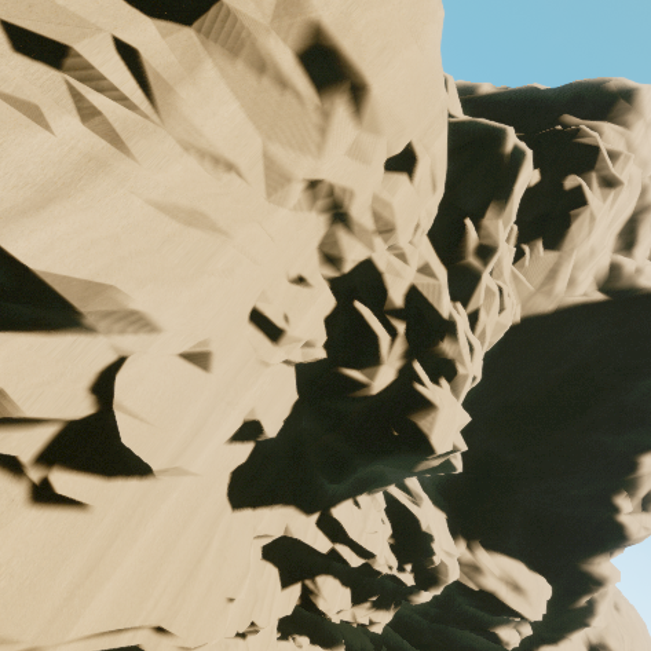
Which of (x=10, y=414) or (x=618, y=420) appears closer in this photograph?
(x=10, y=414)

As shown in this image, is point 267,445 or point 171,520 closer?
point 171,520

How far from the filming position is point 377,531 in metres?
17.4

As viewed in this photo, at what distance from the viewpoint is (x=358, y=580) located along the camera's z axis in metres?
18.8

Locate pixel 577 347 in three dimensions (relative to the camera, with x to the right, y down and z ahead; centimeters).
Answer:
(1399, 125, 2346)

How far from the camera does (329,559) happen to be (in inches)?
658

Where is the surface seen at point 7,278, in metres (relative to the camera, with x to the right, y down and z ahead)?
(-3.35, -0.48, 4.93)

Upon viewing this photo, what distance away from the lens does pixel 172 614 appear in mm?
8754

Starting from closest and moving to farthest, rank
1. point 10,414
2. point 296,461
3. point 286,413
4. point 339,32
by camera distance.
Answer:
point 10,414 → point 339,32 → point 286,413 → point 296,461

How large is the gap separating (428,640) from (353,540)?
71.5ft

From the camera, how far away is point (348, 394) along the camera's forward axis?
39.0 feet

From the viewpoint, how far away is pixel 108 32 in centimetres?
479

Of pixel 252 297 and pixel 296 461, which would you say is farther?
pixel 296 461

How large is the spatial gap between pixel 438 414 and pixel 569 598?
25375 mm

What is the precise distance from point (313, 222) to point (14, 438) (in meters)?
6.43

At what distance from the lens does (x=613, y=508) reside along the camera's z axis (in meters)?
25.6

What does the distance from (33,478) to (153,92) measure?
18.2 feet

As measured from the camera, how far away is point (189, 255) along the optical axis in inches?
261

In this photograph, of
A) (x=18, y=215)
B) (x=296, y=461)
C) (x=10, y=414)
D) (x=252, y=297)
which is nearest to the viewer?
(x=18, y=215)

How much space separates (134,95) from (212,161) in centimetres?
150

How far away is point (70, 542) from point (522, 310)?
1996 cm

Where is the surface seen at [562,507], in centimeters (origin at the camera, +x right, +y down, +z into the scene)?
(1500, 1151, 2650)

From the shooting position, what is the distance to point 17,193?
473cm
